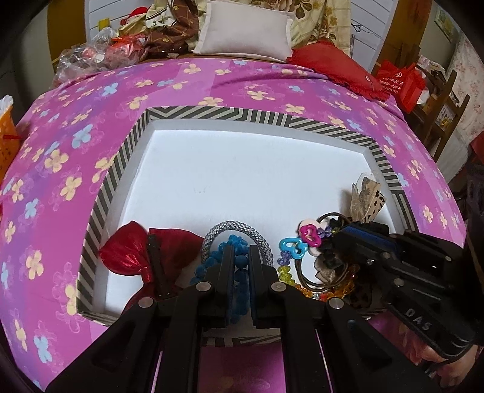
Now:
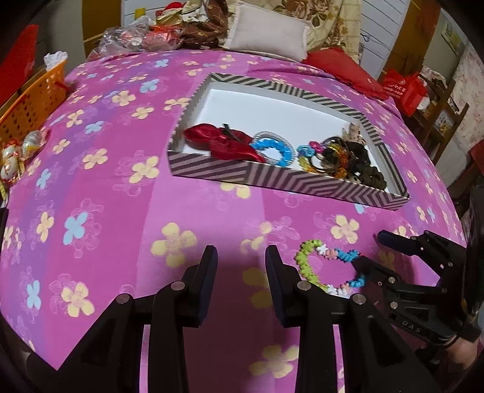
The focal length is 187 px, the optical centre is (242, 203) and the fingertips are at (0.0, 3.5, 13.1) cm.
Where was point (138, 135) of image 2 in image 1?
[64, 234]
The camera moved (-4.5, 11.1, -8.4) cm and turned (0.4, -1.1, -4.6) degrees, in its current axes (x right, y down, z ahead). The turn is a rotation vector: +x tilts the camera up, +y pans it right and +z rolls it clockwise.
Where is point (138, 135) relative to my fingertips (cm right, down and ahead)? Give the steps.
Same point in image 1: (64, 234)
Lens distortion: too large to triangulate
Depth ~ 21.5 cm
Right of the camera ~ -14.2 cm
Down from the camera ~ -9.3 cm
Offset = (right, down, depth) - fingertips = (-14.2, -9.3, 21.5) - (0.0, 3.5, 13.1) = (-14.2, -12.8, 8.4) cm
Would closing now pinch that exact spot? no
